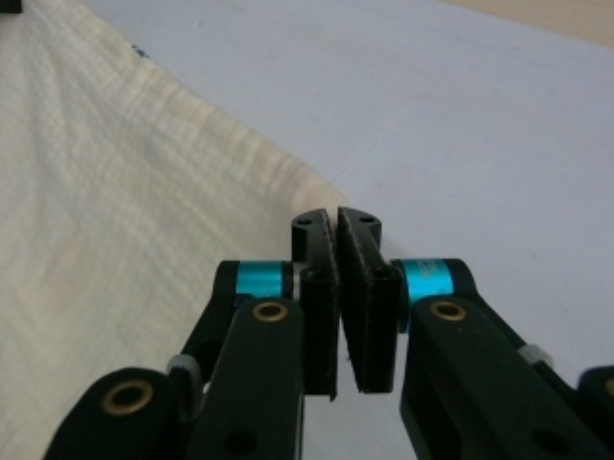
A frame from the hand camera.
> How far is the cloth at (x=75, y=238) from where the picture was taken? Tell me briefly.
Around 21.7 centimeters.
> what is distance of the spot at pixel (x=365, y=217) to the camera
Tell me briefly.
Around 10.7 centimeters.
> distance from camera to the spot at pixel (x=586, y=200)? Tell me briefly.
It's 17.1 centimeters away.
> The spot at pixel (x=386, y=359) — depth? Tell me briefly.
8.1 centimeters or so.
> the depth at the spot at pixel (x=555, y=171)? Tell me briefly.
18.1 centimeters from the camera.
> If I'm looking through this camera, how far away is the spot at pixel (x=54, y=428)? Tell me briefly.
I'd say 16.6 centimeters.
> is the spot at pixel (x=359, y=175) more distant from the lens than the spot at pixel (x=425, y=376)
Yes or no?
yes
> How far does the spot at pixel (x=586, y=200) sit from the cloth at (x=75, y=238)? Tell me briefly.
My estimate is 24.0 centimeters.
